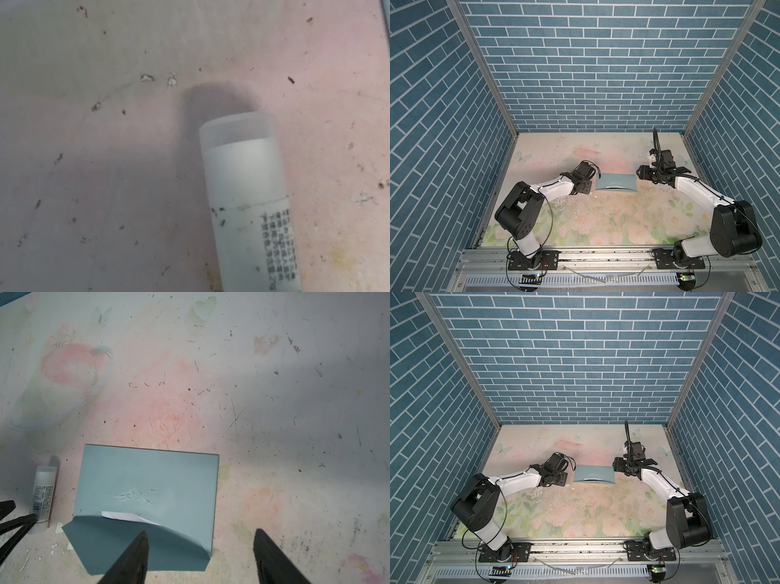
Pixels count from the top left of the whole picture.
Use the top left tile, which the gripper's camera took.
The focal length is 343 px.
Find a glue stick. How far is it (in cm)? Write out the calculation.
Location: (257, 253)
Edge pixels: (222, 286), (299, 274)
Apparent size = √((299 − 222)² + (286 − 274)²) = 78 px
True size ≈ 2.3 cm
Depth = focal length × true size ÷ apparent size = 343 × 2.3 ÷ 78 = 10.1 cm
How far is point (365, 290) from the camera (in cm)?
12.3
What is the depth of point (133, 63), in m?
0.13
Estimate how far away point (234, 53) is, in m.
0.13
